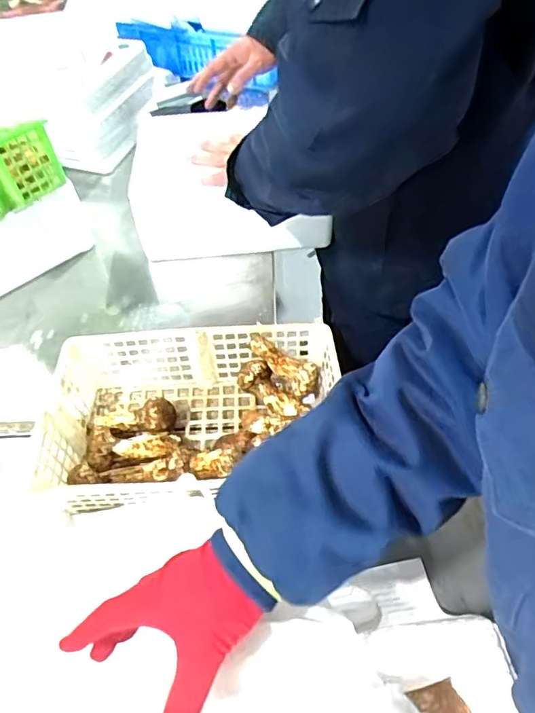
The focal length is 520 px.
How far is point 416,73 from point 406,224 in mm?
284

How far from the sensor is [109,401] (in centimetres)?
64.8

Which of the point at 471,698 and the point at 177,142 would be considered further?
the point at 177,142

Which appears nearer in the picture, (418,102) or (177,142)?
(418,102)

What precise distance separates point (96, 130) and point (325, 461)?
31.06 inches

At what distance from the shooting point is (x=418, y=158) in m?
0.461

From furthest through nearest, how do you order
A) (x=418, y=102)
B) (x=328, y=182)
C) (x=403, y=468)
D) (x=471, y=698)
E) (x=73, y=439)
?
(x=73, y=439), (x=328, y=182), (x=418, y=102), (x=471, y=698), (x=403, y=468)

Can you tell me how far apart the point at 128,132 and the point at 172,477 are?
0.705 meters

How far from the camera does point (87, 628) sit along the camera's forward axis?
0.361m

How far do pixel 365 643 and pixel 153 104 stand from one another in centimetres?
100.3

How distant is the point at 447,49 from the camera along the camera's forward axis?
39.7 centimetres

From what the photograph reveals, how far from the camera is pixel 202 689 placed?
31.8 cm

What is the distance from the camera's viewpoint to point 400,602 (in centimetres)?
49.5

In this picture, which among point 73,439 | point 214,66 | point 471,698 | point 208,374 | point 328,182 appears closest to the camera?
point 471,698

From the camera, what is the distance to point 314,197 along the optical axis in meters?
0.552

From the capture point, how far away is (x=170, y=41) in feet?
3.439

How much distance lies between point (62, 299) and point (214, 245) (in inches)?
9.41

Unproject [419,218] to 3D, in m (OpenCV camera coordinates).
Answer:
(0.199, -0.180, 0.681)

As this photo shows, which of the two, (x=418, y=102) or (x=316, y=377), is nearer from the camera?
(x=418, y=102)

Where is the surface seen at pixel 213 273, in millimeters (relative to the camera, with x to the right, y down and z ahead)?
(-87, -134, 839)

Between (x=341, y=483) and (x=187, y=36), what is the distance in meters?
1.050

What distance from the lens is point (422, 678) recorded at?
377mm

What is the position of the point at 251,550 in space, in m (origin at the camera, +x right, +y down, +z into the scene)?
(-0.010, 0.116, 0.312)
